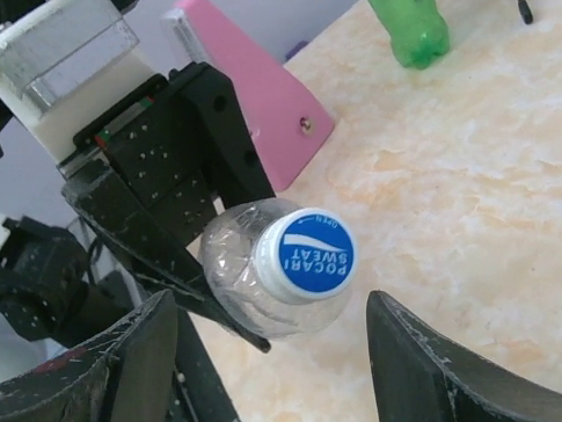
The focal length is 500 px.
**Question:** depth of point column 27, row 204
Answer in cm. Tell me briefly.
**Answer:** From where the picture was taken, point column 27, row 204 is about 73.7 cm away.

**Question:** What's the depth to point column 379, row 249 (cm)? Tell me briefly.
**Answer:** Point column 379, row 249 has a depth from the camera of 41.4 cm.

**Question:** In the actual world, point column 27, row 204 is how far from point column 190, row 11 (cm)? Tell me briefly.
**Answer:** Between point column 27, row 204 and point column 190, row 11, the distance is 43.8 cm.

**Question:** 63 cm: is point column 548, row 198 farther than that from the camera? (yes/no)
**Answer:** No

